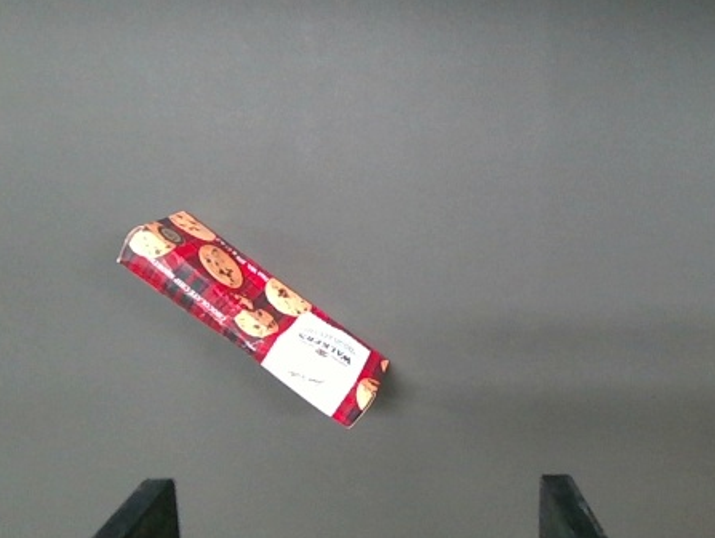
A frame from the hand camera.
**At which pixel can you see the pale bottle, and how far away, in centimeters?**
not in the image

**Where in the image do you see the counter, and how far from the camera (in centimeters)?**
(605, 175), 52.6 centimetres

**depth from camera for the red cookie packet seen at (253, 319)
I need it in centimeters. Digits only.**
50.4

